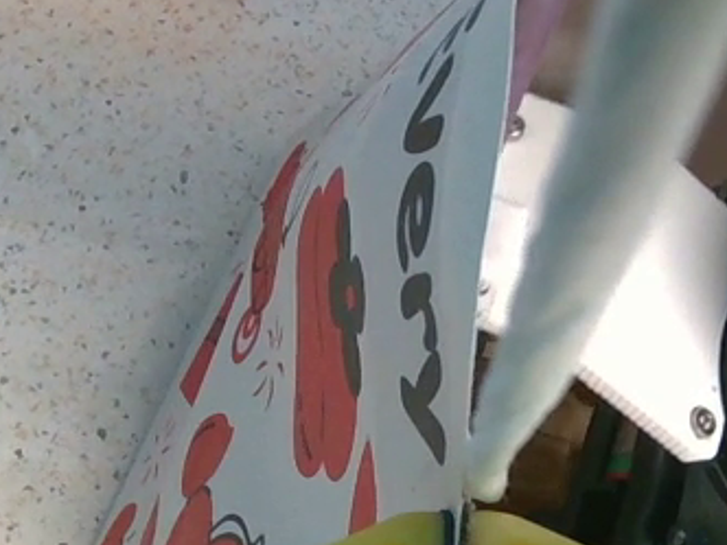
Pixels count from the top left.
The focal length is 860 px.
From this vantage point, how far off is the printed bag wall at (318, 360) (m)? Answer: 0.157
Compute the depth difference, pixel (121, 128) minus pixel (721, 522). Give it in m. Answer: 0.190
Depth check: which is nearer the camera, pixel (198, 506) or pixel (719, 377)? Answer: pixel (719, 377)
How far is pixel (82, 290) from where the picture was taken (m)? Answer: 0.332
